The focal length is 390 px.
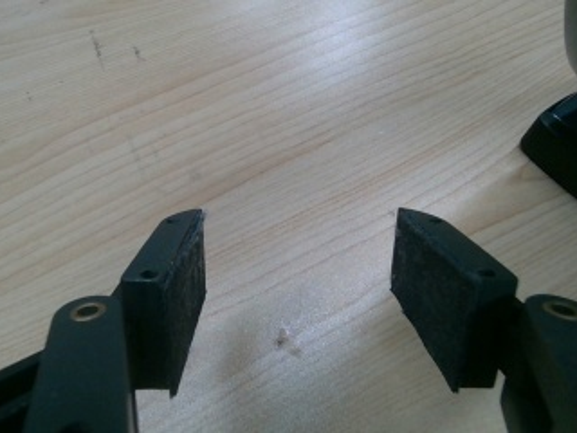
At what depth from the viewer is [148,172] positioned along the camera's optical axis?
0.173m

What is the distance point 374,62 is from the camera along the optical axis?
20.7 centimetres

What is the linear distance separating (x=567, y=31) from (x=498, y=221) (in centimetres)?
6.8

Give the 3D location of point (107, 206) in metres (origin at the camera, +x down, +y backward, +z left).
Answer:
(-0.004, -0.164, 0.079)

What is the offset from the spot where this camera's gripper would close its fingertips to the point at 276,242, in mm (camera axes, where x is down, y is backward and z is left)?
(3, -39, 6)

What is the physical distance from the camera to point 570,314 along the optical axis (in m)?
0.067

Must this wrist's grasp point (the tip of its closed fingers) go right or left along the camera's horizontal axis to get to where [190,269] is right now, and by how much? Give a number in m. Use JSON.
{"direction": "left", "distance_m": 0.024}

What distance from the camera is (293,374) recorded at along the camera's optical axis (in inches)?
5.05

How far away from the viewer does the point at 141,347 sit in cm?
7.2

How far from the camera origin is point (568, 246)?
14.9 centimetres

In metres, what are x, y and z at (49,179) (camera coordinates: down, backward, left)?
(-0.017, -0.172, 0.110)

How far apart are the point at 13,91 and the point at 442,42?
0.773ft

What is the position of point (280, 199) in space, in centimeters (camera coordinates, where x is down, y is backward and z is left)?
(-0.7, -16.4, 0.4)

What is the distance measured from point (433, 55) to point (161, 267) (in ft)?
0.629

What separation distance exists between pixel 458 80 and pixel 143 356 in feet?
0.627

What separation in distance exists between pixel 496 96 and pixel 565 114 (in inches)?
1.44

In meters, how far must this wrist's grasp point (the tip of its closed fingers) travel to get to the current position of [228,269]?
0.044

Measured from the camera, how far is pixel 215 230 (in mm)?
157

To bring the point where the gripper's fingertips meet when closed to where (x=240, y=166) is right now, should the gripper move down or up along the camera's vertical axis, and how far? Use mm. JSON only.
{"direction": "up", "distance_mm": 29}

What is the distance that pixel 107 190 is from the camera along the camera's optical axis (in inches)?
6.63

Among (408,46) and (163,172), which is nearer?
(163,172)

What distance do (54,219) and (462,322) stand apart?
0.159 m

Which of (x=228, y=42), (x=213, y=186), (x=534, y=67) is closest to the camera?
(x=213, y=186)

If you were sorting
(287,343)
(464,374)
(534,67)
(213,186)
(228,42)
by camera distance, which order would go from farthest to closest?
(228,42), (534,67), (213,186), (287,343), (464,374)

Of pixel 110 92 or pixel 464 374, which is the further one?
pixel 110 92

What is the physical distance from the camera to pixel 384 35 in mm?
218
